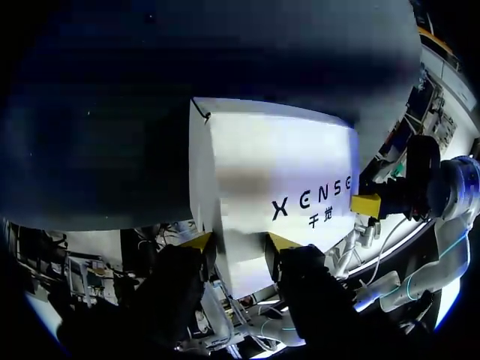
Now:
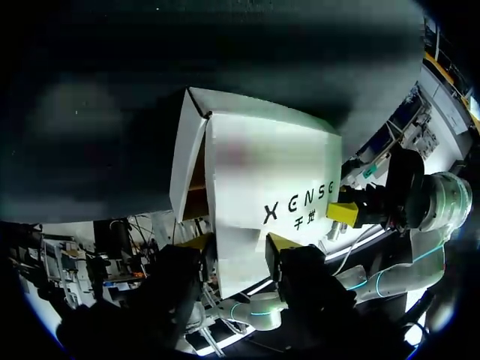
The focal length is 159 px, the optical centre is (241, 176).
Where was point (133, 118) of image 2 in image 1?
[146, 122]
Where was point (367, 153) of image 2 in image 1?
[392, 152]
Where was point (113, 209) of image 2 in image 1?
[134, 219]
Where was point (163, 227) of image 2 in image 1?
hidden
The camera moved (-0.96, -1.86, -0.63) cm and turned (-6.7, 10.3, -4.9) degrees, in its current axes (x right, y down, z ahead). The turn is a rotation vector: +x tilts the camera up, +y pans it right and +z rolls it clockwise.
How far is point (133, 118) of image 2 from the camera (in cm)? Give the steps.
Same point in image 1: (146, 122)
Lens distortion: too large to triangulate
Estimated depth ≈ 9.0 cm
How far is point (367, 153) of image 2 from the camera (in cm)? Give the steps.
Same point in image 1: (392, 152)
Lens distortion: too large to triangulate
Estimated depth ≈ 319.3 cm
